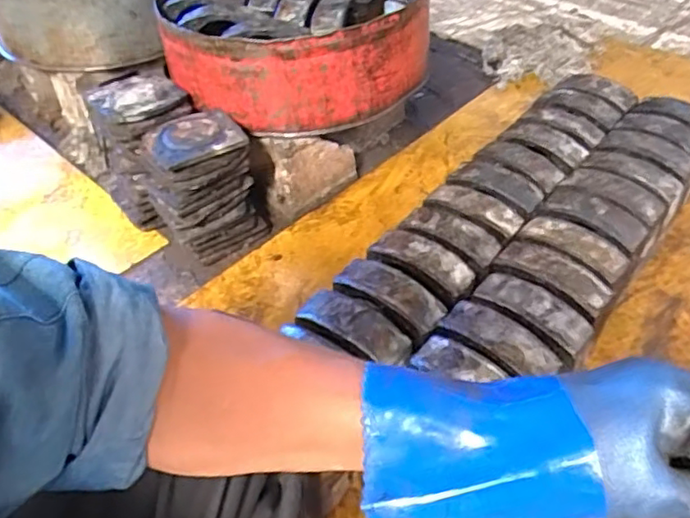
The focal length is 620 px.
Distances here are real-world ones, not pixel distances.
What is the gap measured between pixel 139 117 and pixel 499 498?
1036 mm

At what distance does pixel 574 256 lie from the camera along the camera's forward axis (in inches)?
38.28

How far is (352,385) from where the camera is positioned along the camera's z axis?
0.379 meters

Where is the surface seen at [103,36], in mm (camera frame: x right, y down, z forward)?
(-576, -533, 1407)

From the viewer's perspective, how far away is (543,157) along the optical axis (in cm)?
117.5

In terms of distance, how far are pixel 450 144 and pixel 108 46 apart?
88.0 cm

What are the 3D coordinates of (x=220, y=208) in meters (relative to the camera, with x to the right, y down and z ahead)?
(-0.246, -0.103, 1.201)

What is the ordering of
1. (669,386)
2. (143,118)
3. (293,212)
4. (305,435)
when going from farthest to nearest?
(293,212)
(143,118)
(305,435)
(669,386)

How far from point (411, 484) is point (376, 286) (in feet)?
1.972

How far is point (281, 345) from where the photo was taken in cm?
39.8

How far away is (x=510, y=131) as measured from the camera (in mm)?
1236

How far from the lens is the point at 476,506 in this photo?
34.3cm

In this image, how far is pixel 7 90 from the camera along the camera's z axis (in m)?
1.771

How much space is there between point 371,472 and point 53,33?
137.4cm

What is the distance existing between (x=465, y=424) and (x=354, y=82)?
919 mm

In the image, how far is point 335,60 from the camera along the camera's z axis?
1111 millimetres

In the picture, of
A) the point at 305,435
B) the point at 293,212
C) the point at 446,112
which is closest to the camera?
the point at 305,435

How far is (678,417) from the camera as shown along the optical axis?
0.337 m

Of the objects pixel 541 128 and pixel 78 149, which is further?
pixel 78 149

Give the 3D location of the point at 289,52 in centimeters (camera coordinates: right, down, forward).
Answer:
(-10.2, -38.0, 108.5)

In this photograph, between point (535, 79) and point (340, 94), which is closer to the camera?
point (340, 94)

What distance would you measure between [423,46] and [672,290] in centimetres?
66.9

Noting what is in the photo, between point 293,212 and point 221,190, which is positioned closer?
point 221,190
